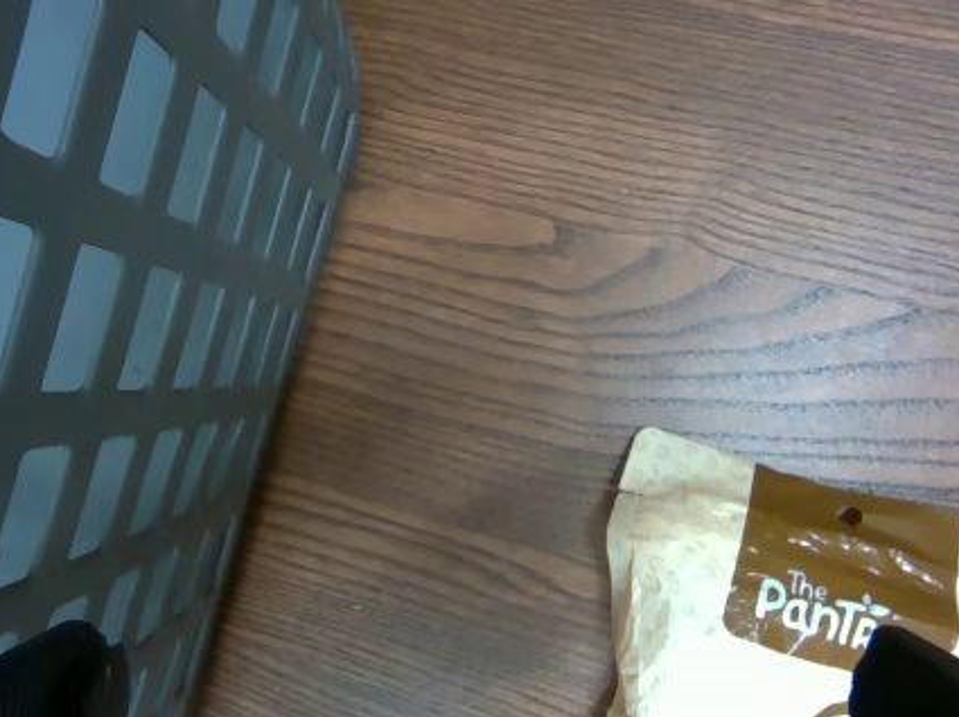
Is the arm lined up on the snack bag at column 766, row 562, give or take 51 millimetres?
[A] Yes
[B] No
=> B
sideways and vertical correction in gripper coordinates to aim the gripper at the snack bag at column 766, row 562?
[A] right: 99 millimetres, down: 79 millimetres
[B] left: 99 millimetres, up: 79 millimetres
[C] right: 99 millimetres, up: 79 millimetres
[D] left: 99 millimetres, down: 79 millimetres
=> A
